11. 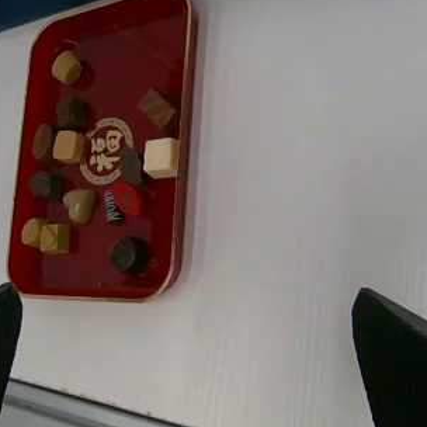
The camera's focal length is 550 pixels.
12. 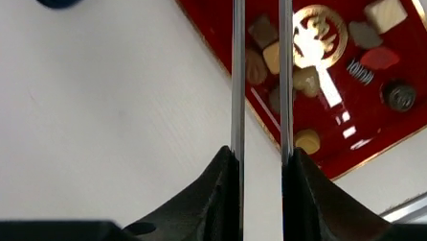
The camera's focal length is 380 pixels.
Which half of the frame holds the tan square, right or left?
right
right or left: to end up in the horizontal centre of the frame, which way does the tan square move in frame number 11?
right
